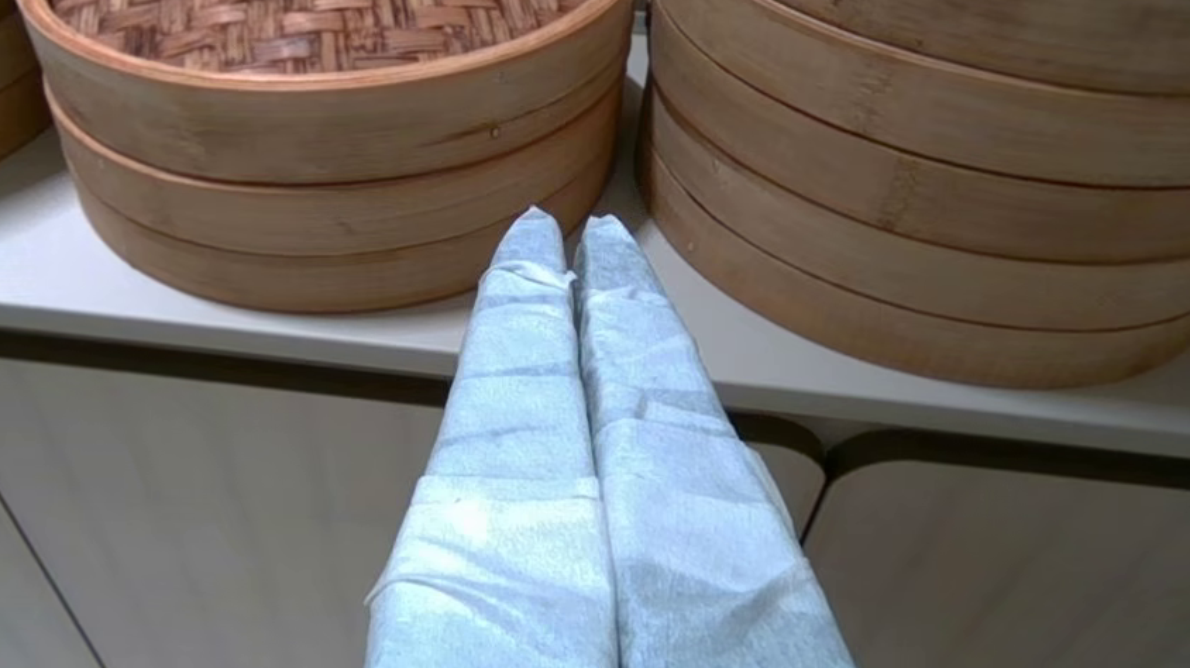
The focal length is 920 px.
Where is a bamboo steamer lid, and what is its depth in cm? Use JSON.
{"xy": [320, 11], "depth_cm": 35.3}
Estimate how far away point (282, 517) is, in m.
0.47
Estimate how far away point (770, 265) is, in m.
0.36
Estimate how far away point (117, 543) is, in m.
0.52
